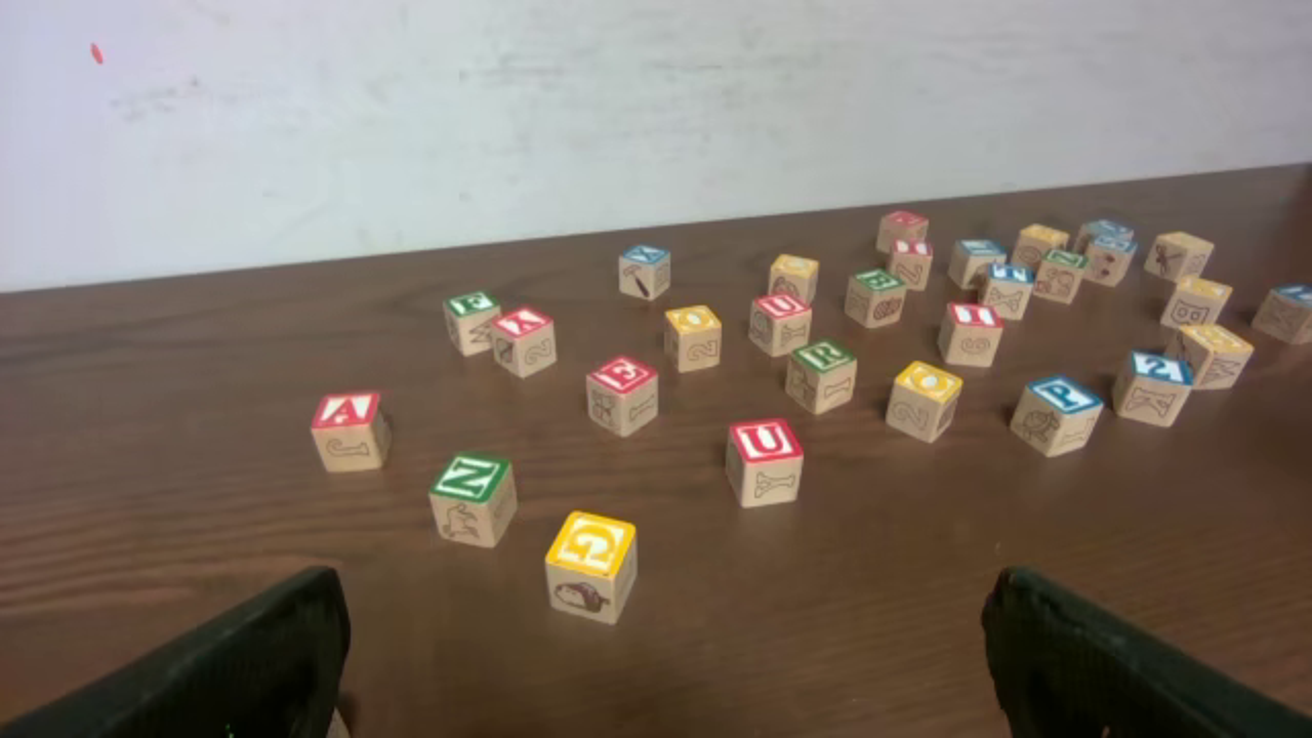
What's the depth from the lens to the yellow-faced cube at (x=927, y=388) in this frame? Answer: 0.367 metres
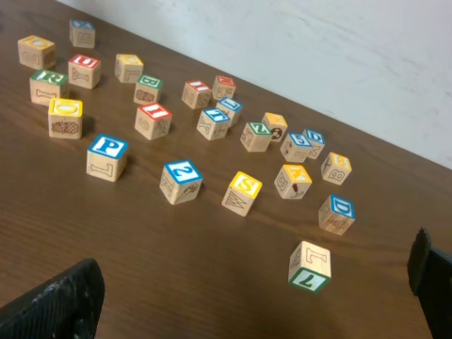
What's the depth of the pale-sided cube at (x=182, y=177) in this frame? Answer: 0.296 metres
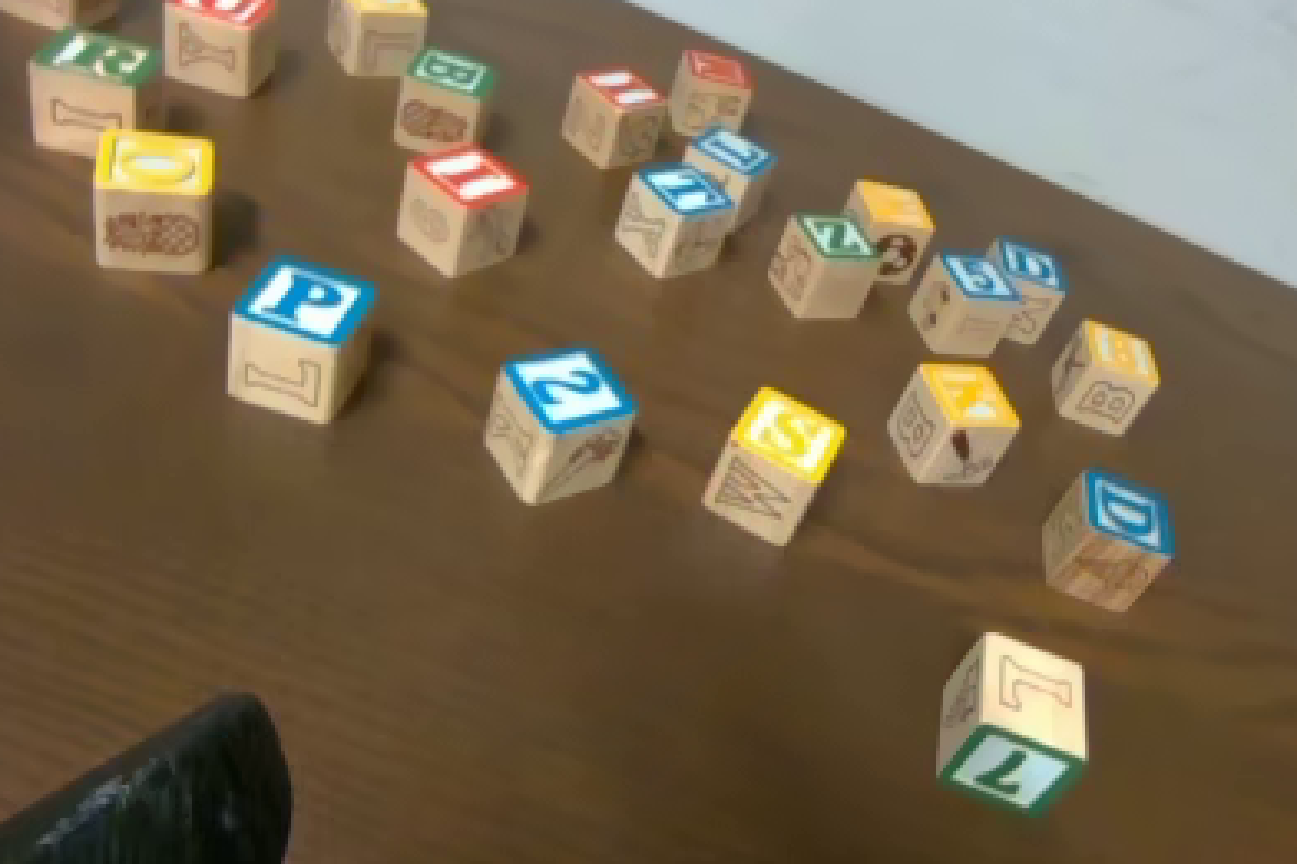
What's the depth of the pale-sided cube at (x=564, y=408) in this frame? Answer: 0.296 metres
